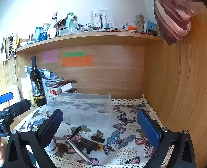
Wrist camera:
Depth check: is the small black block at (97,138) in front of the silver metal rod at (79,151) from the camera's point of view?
no

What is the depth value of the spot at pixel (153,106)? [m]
approx. 0.362 m

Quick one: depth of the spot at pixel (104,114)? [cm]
approx. 28.1 cm

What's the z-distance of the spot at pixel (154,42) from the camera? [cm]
approx. 31.1 cm

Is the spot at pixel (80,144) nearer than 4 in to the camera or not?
no

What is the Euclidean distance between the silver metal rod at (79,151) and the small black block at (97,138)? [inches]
approx. 3.1 in

